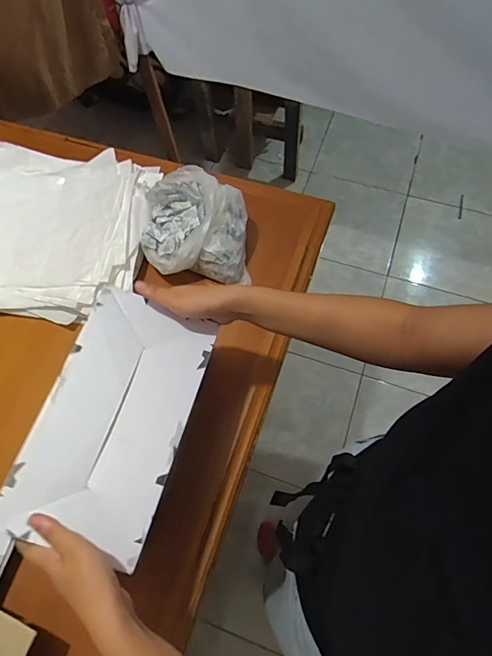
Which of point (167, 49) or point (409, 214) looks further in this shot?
point (409, 214)

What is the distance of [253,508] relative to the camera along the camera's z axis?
1246mm

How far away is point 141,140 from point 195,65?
1.174 meters

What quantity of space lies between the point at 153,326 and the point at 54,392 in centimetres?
12.9

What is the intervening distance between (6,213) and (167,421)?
0.509 m

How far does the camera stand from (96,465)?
0.454m

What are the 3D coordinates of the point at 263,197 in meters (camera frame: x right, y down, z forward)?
(0.031, -0.228, 0.764)

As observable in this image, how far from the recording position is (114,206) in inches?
27.93

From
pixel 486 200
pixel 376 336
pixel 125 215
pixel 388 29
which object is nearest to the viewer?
pixel 376 336

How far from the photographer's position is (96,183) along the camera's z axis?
2.436 ft

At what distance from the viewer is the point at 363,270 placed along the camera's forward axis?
1548mm

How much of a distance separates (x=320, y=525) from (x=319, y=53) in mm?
853

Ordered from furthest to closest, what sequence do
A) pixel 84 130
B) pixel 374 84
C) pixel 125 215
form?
pixel 84 130 > pixel 374 84 > pixel 125 215

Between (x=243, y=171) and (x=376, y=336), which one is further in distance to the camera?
(x=243, y=171)

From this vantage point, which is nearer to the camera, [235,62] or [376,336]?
[376,336]

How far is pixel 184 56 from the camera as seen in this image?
937mm

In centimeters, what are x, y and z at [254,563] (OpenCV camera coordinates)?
(2.4, 64.2, 119.3)

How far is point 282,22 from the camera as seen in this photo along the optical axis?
0.827m

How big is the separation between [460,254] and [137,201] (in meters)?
1.241

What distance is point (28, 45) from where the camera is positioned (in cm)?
87.6

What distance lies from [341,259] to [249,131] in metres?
0.585

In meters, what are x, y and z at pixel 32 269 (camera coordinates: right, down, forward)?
(-0.342, -0.095, 0.701)

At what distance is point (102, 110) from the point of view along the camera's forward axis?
73.41 inches
